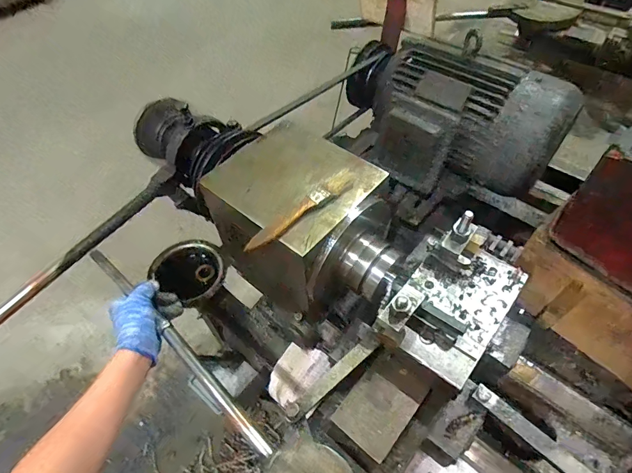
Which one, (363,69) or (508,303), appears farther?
(363,69)

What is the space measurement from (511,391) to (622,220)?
24.5cm

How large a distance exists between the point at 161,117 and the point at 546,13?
1070mm

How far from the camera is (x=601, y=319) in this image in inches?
21.08

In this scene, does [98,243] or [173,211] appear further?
[173,211]

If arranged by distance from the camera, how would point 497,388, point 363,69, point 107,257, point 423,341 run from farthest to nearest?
point 363,69
point 107,257
point 497,388
point 423,341

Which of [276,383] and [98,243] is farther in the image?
[276,383]

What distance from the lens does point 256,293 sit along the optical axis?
0.672m

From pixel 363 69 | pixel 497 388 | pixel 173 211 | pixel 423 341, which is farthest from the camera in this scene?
pixel 363 69

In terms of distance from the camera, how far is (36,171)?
25.15 inches

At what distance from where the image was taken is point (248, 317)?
0.675m

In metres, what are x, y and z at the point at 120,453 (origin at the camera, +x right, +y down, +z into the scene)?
(-0.592, 0.658, 1.142)

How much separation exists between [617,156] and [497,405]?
0.995 feet

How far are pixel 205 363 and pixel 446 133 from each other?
1.760 ft

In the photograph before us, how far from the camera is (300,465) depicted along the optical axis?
38.3cm

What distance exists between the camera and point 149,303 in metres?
0.512

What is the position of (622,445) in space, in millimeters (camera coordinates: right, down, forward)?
(344, 234, 423)

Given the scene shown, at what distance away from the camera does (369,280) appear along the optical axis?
16.77 inches

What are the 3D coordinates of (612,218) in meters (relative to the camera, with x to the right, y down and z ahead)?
(0.353, -0.022, 0.449)

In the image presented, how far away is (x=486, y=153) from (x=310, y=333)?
392mm

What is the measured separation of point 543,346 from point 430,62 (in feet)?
1.633

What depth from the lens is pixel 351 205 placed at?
42.2 centimetres

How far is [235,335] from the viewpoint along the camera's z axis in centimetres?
67.7
